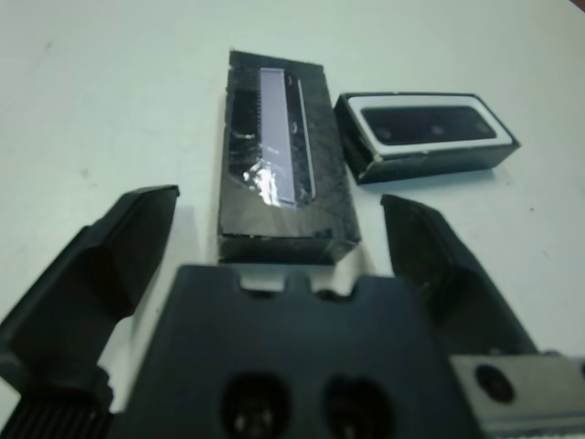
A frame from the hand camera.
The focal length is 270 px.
Prompt: Where along the depth axis is the lid at (279, 155), counting from the camera?
[a] 11 centimeters [b] 22 centimeters [c] 41 centimeters
Response: a

Prompt: Can you measure the lid at (279, 155) to pixel (18, 54)?
[a] 17 centimeters [b] 8 centimeters
Response: a

Prompt: Taking 10 centimeters as the threshold, is pixel (354, 65) beyond it from the camera?
[a] No [b] Yes
Response: b

Prompt: Estimate the true distance between pixel (93, 188) and pixel (354, 65).
[a] 20 centimeters [b] 13 centimeters
Response: a

Prompt: Estimate the camera's range to pixel (409, 111).
[a] 6 centimeters [b] 16 centimeters [c] 9 centimeters
Response: b

Prompt: How far away from the viewer does pixel (18, 54) sit?
[a] 15 centimeters [b] 29 centimeters [c] 4 centimeters [d] 8 centimeters
Response: a

